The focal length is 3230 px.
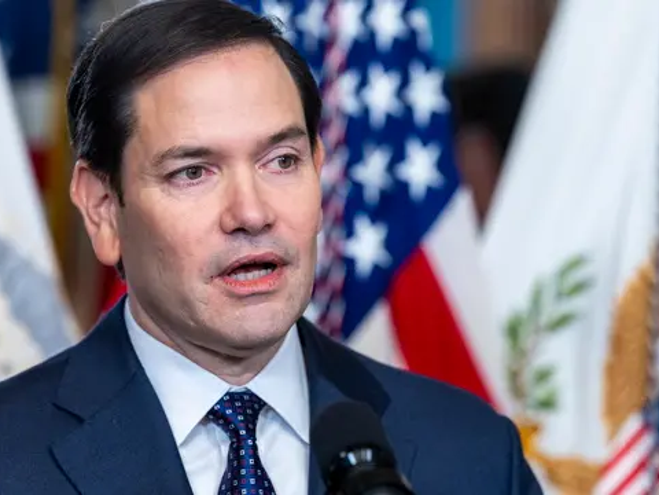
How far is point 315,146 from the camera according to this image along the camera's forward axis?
450cm

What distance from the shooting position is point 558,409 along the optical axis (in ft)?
24.3

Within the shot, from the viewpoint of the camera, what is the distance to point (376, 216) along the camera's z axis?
754 cm

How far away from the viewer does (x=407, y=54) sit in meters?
7.71

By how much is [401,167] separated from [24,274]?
95 centimetres

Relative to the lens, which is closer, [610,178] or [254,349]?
[254,349]

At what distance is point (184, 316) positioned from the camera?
13.8 feet

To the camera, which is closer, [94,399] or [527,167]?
[94,399]

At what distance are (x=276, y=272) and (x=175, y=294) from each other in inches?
5.7

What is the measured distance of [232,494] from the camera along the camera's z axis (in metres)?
4.14

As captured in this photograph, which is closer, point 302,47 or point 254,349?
point 254,349

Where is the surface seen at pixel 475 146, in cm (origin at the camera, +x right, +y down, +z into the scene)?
(46, -32, 1026)

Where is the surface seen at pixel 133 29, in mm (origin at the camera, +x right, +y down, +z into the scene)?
(-258, -286, 4253)

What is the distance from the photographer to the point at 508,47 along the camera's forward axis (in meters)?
12.7

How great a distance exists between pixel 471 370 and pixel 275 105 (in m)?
3.33

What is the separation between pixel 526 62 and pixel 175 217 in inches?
338

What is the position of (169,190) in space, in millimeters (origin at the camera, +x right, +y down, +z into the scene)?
(-206, -73, 4152)

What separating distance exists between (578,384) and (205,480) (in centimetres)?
323

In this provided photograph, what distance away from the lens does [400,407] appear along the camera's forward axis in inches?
183

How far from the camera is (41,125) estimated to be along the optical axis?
942 cm

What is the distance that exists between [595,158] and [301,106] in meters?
3.17
